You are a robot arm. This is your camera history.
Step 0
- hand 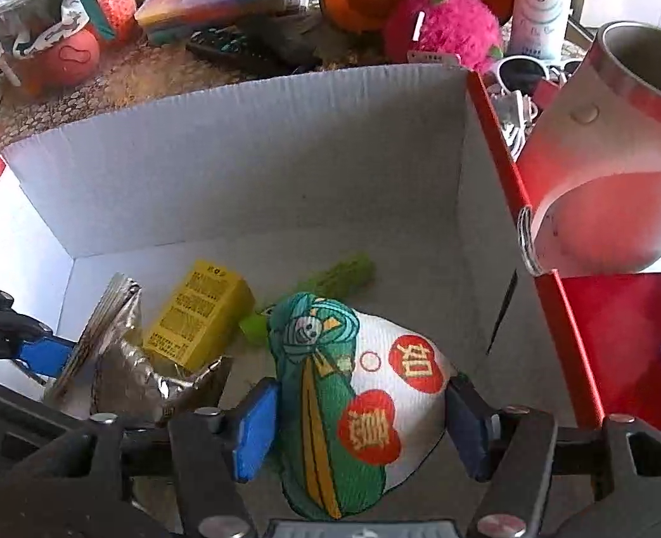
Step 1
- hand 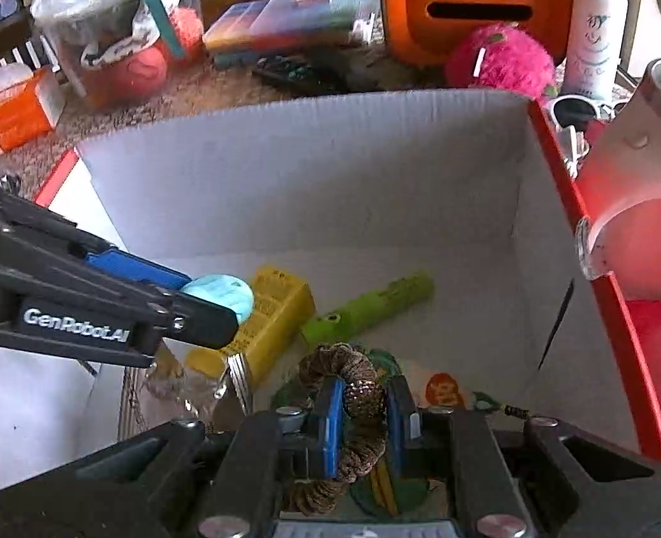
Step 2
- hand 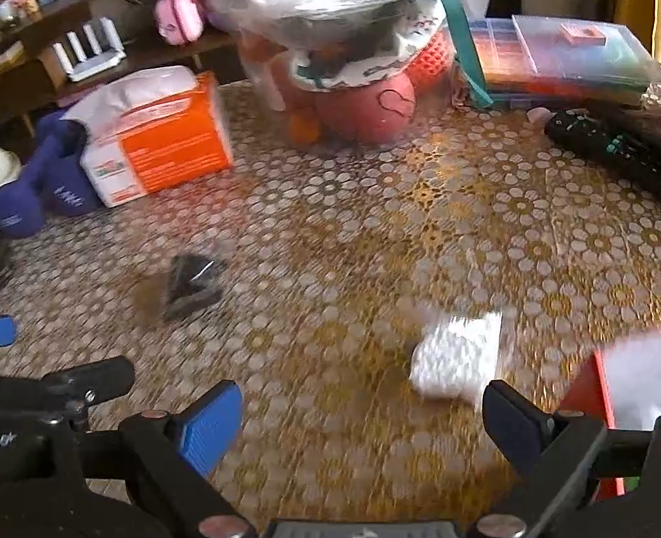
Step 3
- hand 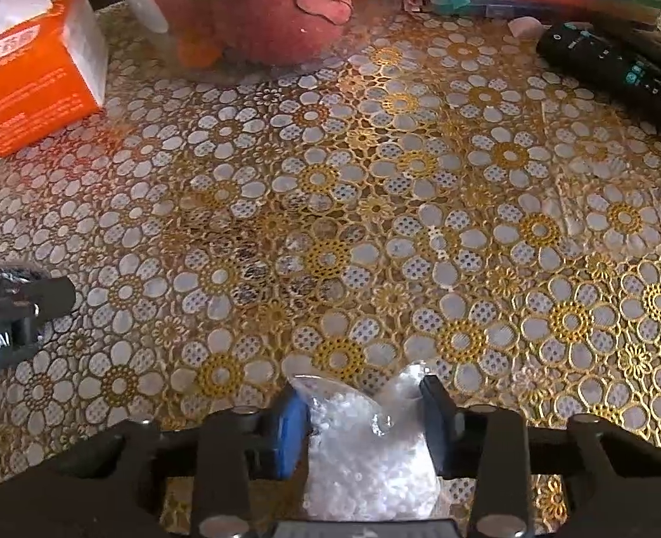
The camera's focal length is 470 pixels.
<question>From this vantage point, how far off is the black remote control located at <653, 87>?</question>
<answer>21.9 cm</answer>
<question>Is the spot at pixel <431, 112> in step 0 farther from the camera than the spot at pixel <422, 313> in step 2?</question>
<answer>no</answer>
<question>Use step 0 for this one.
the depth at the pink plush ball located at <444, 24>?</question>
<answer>32.7 cm</answer>
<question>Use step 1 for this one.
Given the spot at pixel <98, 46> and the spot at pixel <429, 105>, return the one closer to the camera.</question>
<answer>the spot at pixel <429, 105></answer>
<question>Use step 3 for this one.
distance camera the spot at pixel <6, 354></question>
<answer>14.5 cm</answer>
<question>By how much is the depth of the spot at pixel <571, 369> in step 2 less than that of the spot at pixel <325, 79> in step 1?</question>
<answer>19.4 cm</answer>
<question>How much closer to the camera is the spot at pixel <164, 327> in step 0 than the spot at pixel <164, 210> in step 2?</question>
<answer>17.5 cm</answer>
